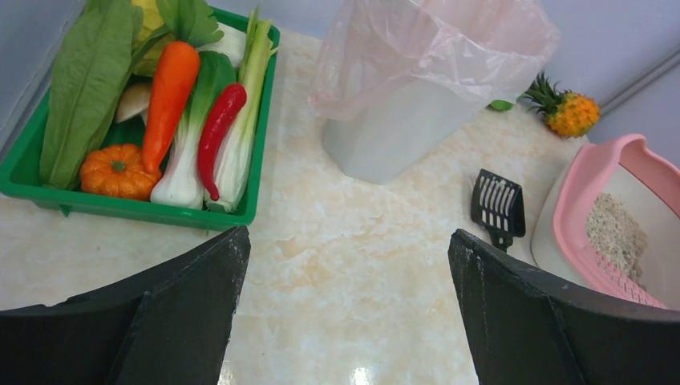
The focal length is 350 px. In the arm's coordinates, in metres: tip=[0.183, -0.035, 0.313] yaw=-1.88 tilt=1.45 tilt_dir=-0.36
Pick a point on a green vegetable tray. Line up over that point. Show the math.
Green vegetable tray: at (20, 180)
Spot straight below the gripper: (252, 347)
Gap right in the image ≈ -0.256 m
Gap up in the image ≈ 0.132 m
Image right, in the arm's axes = (cos(yaw), sin(yaw)) = (cos(-1.88), sin(-1.88)) = (-0.304, -0.953)
Image up, in the arm's axes = (-sin(yaw), cos(yaw)) = (0.953, -0.304)
Move = gap right * image right + gap up * image up = -0.256 * (-0.304, -0.953) + 0.132 * (0.953, -0.304) = (0.204, 0.204) m
Goal = tip + move = (0.183, -0.035) + (0.204, 0.204) = (0.387, 0.169) m
Distance to move = sqrt(0.204^2 + 0.204^2) = 0.288 m
Lined up already (within 0.02 m)? 0.288 >= 0.02, so no
